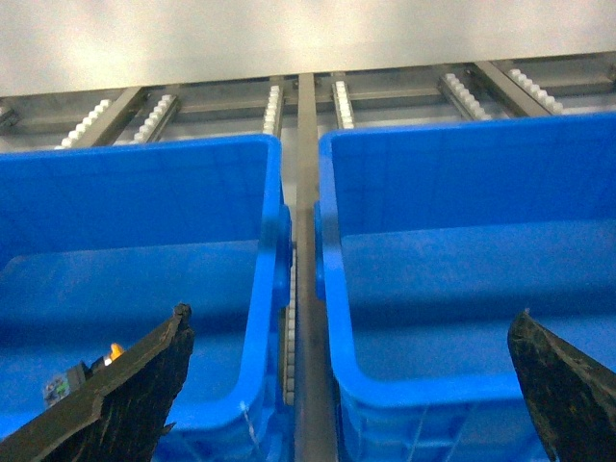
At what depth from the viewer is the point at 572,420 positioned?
7.9 cm

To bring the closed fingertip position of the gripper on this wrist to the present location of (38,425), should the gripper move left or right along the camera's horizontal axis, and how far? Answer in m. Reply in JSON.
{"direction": "left", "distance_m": 0.054}

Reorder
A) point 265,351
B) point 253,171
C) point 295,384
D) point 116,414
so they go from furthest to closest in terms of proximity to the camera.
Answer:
point 253,171 > point 295,384 > point 265,351 > point 116,414

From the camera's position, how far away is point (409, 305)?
46.1 centimetres

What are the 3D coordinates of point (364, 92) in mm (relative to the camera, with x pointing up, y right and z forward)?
(400, 139, 1045)

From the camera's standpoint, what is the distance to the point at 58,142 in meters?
1.110

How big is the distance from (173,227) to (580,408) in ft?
1.702

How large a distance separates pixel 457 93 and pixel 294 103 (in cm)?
40.8

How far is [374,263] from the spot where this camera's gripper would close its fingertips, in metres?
0.412

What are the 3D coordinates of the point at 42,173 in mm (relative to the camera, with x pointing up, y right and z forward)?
(81, -326, 465)

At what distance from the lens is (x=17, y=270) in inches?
21.42

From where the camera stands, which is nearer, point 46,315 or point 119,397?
point 119,397

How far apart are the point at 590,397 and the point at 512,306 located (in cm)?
42.2

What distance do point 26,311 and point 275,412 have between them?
390 mm

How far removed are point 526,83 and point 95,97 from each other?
3.661ft

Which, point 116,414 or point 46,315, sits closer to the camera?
point 116,414

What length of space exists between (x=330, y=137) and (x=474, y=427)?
315 mm

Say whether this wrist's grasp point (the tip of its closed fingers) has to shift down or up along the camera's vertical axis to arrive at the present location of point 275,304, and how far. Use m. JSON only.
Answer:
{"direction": "down", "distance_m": 0.025}

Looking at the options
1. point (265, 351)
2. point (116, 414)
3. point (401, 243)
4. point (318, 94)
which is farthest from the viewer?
point (318, 94)

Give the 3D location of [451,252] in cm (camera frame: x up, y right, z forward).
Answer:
(-1.7, 18.4, 51.2)

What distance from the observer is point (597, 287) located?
1.518 ft

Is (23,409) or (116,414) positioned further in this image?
(23,409)

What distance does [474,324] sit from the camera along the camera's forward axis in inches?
17.25

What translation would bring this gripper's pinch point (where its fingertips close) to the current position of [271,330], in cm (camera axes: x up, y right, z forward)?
(-4.0, -3.7, 16.5)

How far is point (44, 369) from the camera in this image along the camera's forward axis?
43.7 cm

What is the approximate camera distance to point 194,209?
0.508 metres

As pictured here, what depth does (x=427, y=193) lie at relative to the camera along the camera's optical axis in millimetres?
500
